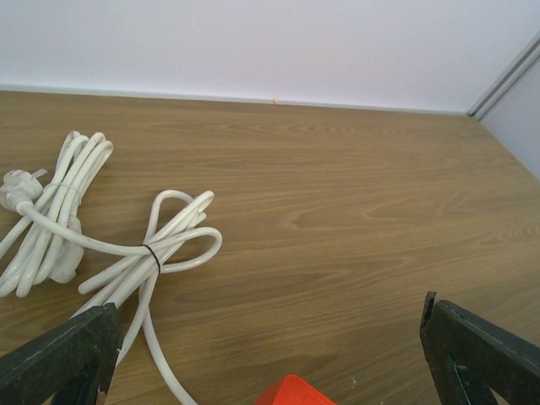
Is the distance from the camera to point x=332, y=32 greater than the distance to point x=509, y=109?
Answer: No
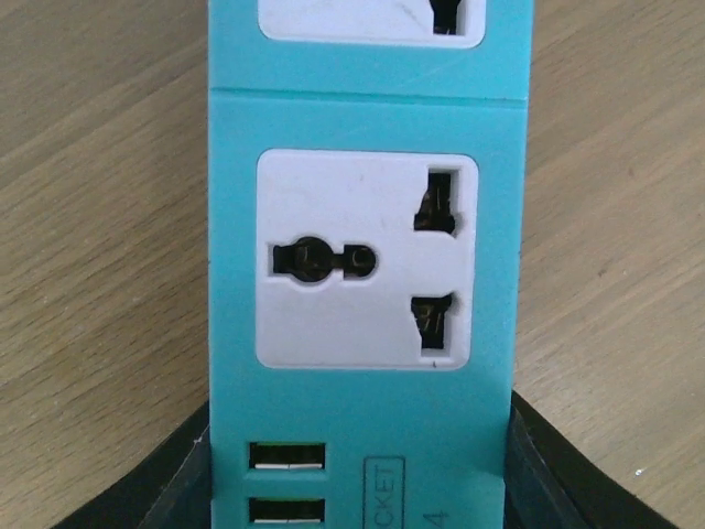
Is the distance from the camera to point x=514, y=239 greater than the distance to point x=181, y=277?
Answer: No
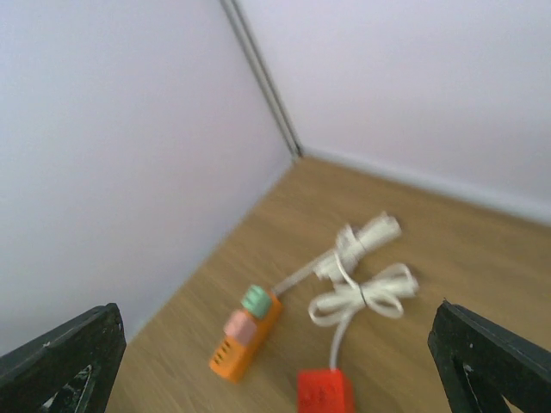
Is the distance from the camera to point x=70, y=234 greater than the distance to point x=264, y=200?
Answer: No
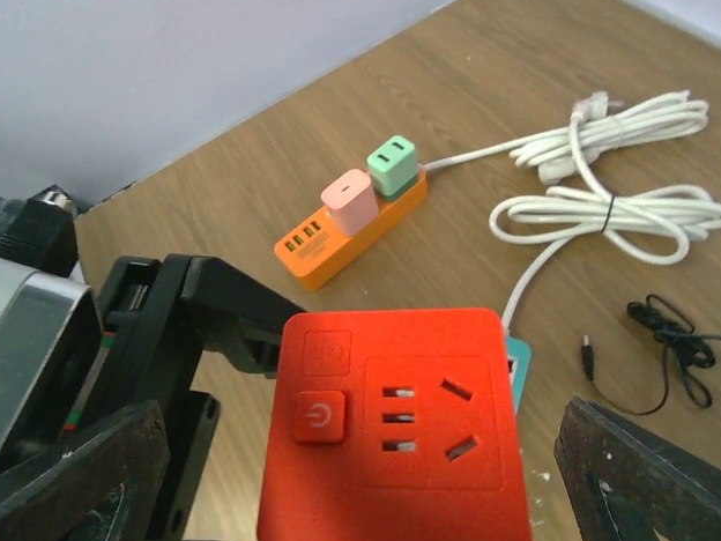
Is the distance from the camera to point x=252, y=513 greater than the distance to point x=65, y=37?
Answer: No
